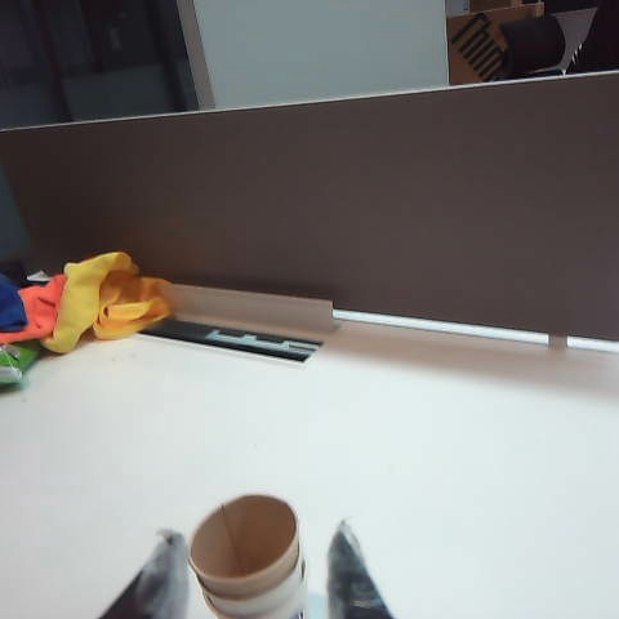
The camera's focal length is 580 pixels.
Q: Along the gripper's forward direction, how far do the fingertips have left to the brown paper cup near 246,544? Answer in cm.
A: 21.9 centimetres or so.
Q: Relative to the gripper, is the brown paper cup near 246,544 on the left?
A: Yes.
